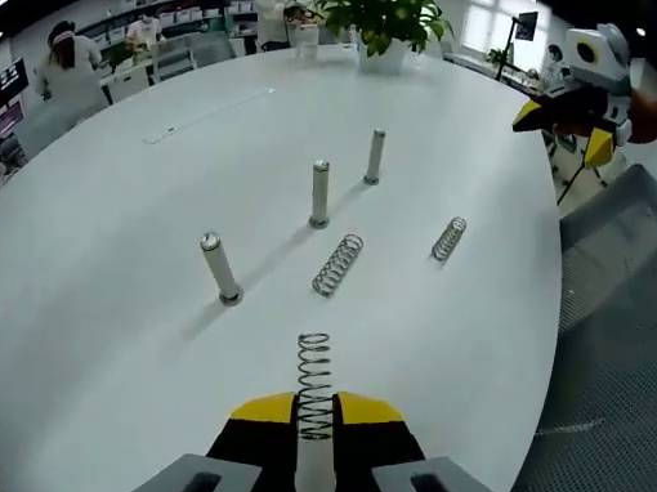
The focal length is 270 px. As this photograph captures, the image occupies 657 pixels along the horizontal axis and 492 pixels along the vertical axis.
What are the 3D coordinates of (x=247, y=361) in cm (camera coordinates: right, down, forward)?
(-4.9, 6.9, 15.0)

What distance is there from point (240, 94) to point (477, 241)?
1.731 ft

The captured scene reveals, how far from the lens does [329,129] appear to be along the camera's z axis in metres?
0.365

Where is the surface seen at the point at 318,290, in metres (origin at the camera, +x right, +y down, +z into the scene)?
(-0.007, 0.030, 0.183)

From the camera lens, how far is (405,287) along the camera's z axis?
19.2 cm

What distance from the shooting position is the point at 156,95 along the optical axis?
0.586 meters

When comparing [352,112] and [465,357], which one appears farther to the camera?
[352,112]

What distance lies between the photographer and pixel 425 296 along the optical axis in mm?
188

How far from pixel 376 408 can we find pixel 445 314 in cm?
11.2

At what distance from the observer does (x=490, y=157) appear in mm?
364

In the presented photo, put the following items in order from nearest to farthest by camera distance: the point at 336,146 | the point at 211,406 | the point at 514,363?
1. the point at 211,406
2. the point at 514,363
3. the point at 336,146

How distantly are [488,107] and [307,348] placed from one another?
0.810 meters

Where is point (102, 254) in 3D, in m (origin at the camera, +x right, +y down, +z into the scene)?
(-0.219, 0.002, 0.198)

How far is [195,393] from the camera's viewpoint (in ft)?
0.433

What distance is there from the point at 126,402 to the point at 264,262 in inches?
5.73

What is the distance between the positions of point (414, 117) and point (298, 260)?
37.6 centimetres

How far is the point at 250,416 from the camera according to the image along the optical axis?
7.6 cm

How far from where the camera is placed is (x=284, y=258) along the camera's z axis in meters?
0.205

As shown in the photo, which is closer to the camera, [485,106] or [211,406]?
[211,406]

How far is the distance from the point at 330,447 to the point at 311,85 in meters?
0.637

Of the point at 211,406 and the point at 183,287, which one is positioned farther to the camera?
the point at 183,287

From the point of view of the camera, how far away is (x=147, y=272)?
188 millimetres

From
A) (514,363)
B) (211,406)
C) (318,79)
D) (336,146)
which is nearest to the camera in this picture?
(211,406)
